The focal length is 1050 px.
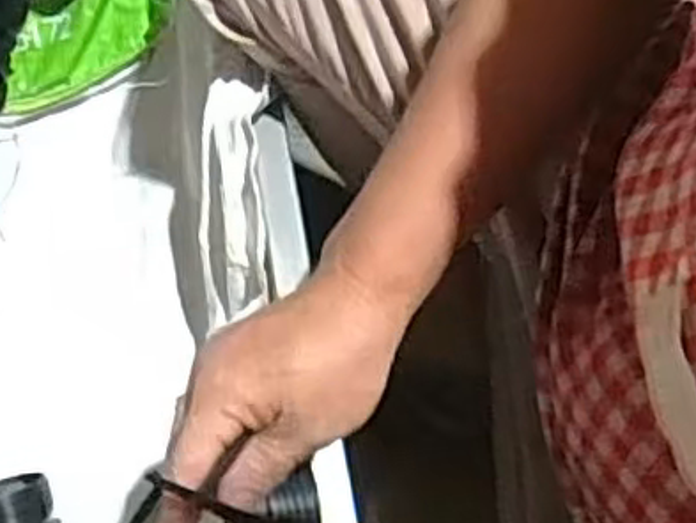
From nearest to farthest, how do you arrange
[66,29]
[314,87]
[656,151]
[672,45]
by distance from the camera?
[656,151] < [672,45] < [314,87] < [66,29]

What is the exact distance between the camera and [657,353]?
310 mm

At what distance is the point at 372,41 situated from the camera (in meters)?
0.520

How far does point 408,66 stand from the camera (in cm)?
52.0

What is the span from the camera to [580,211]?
47.3 centimetres

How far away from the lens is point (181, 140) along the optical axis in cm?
68.1

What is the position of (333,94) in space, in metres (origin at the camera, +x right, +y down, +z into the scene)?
(-0.008, -0.088, 0.558)

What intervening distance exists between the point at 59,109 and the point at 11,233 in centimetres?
9.6

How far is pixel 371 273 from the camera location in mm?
415

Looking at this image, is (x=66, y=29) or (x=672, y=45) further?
(x=66, y=29)

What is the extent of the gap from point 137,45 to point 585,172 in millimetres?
377

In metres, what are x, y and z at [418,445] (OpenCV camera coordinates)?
(0.048, 0.128, 0.742)

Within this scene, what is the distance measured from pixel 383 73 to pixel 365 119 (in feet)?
0.116

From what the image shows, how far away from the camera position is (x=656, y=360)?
12.37 inches

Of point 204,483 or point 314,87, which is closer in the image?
point 204,483

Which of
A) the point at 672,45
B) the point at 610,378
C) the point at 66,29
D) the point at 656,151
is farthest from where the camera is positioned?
the point at 66,29

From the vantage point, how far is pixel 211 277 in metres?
0.602

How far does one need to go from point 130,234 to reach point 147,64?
0.393ft

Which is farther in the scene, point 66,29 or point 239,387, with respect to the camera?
point 66,29

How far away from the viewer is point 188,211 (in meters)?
0.680

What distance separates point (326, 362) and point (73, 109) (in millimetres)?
404

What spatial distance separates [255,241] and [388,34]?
12.8cm

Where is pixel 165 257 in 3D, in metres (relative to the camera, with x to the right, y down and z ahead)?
(-0.122, -0.003, 0.692)
